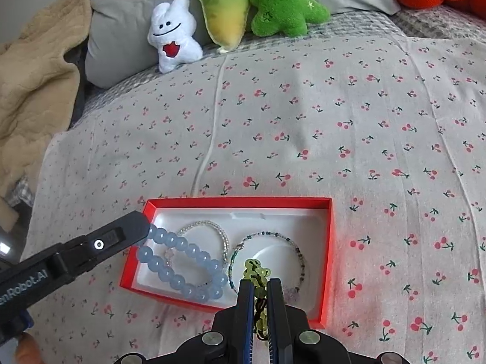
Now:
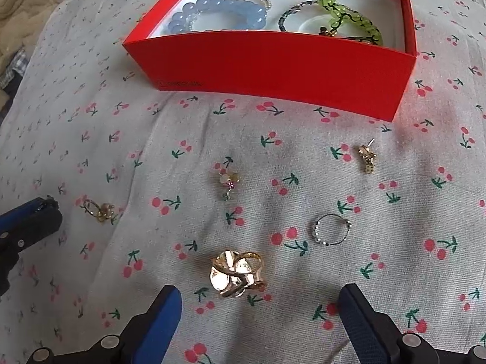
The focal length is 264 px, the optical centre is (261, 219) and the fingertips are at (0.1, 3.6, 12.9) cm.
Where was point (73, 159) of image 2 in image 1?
[105, 350]
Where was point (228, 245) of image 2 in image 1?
out of view
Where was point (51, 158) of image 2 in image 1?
[85, 341]
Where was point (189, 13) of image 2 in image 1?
[164, 261]
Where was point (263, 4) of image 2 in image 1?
[220, 240]
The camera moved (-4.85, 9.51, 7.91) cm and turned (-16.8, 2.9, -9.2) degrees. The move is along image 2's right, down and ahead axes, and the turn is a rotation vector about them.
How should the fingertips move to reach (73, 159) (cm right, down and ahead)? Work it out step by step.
In image 1: (105, 350)
Lens distortion: too large to triangulate
Depth by eye ≈ 17.4 cm
Right of the camera ≈ -15.6 cm
Down from the camera ≈ -5.0 cm
From the fingertips = (right, down, depth) − fingertips = (-15.6, -5.0, 17.4) − (0.1, 3.6, 12.9) = (-15.7, -8.6, 4.5) cm
Is that point where the fingertips would close? no
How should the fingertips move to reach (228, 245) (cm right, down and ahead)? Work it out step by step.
In image 1: out of view, so can't triangulate
Depth by eye ≈ 13.3 cm
Right of the camera = (x − centre x) × depth / focal length = (228 − 261) × 13.3 / 264 = -1.7 cm
Down from the camera = (y − centre y) × depth / focal length = (245 − 219) × 13.3 / 264 = 1.3 cm
From the fingertips = (right, down, depth) − fingertips = (-1.7, 1.3, 13.3) − (0.1, 3.6, 12.9) = (-1.8, -2.3, 0.4) cm
Is that point where the fingertips would close? no
